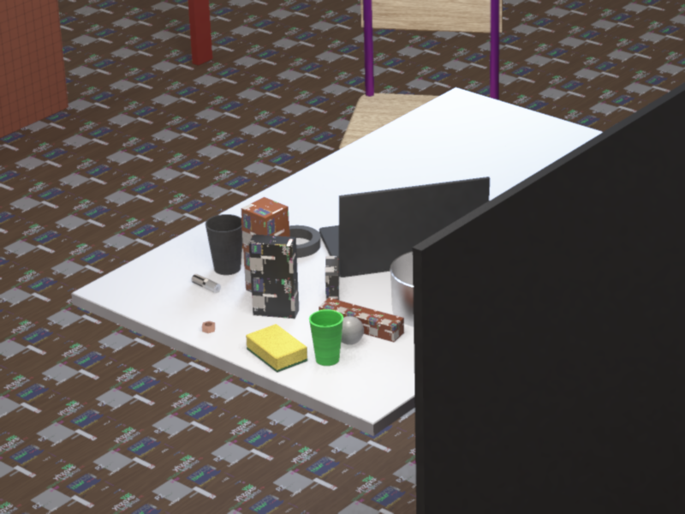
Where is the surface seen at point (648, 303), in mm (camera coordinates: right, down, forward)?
(639, 97, 4251)

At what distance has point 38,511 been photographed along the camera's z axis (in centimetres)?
511.9

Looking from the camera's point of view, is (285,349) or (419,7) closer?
(285,349)

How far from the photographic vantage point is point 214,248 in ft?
14.114

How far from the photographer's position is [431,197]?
4238 mm

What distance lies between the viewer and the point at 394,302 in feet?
13.589

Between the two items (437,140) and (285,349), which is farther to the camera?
(437,140)

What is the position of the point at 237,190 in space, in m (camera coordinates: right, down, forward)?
(-0.344, -0.218, 6.679)

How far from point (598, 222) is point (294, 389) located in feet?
2.219

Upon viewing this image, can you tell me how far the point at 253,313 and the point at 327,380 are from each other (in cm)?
30.0

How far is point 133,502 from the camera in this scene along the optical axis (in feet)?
16.874

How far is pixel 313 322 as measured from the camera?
157.21 inches

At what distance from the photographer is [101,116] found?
723.3cm

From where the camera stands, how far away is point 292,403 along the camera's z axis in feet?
18.135

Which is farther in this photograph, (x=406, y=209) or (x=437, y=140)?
(x=437, y=140)

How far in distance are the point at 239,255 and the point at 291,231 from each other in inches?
7.26

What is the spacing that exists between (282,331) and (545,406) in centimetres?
54.2
